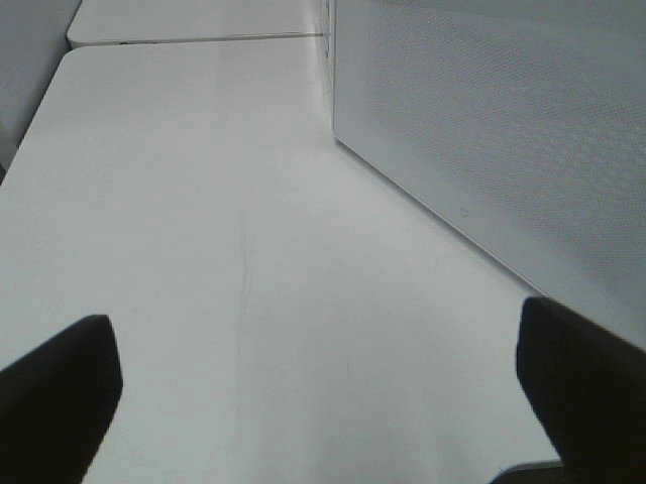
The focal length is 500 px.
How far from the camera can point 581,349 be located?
9.6 centimetres

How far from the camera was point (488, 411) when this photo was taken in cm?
35.4

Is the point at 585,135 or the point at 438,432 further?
the point at 438,432

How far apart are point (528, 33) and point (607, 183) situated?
0.342 ft

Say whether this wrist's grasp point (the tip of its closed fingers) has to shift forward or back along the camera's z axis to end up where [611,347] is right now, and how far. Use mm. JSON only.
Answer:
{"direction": "back", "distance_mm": 28}

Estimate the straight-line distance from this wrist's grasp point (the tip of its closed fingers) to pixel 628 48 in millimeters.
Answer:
251

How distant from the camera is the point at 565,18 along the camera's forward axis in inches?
11.26

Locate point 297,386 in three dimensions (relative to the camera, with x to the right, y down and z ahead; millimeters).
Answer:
(-17, 123, 368)

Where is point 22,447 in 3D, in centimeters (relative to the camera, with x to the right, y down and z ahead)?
(-5.0, 3.8, 8.4)

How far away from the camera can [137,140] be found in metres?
0.56

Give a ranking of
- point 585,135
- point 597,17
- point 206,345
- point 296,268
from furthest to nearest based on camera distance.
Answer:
point 296,268, point 206,345, point 585,135, point 597,17

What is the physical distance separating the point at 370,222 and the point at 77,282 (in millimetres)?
266

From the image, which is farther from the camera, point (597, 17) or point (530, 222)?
point (530, 222)

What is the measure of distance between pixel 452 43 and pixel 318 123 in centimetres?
23.8

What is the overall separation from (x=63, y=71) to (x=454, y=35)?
0.53m

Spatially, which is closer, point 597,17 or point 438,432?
point 597,17

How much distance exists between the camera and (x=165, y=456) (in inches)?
13.36

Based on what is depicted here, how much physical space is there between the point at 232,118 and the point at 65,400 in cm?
51.2

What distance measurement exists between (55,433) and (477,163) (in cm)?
35.5

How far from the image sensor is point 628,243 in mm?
320

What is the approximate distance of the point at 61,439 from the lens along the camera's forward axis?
0.10 meters

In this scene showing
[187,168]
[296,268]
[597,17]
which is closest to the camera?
[597,17]

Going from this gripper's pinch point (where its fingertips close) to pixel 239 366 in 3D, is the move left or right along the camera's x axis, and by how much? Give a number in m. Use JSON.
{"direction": "left", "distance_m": 0.062}

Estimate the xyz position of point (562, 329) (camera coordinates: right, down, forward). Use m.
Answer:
(0.049, 0.022, 0.102)

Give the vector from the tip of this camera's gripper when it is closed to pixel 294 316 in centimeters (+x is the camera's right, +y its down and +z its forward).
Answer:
(-2.2, 4.7, 28.8)

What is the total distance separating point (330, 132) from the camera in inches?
22.13

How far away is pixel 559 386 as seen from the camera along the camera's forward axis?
0.10 meters
